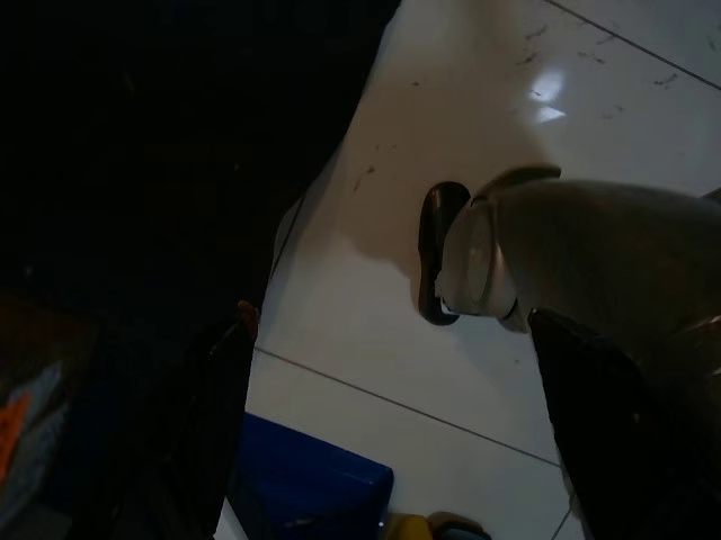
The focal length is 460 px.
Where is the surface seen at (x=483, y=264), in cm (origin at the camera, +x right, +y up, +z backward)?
(6.9, 0.2, -26.5)

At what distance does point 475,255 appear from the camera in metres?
0.274

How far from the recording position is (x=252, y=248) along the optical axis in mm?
526

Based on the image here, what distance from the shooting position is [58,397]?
454mm

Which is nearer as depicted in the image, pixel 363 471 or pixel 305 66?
pixel 305 66

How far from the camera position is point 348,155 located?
54.0 centimetres

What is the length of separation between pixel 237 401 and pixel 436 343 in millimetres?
546

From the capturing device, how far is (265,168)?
1.657 feet

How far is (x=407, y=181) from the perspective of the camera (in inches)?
22.10

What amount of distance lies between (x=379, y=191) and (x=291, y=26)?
0.665ft

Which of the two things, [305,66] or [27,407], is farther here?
[305,66]

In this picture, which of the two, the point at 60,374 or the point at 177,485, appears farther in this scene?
the point at 60,374

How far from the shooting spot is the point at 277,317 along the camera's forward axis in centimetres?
57.8

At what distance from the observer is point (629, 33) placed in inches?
21.11

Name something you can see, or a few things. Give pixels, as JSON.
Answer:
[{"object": "blue box", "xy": [304, 495]}]

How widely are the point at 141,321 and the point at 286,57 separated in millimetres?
324

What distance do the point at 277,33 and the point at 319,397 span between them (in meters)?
0.439

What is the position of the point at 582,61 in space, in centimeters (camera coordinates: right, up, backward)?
(25.8, 24.5, -53.8)
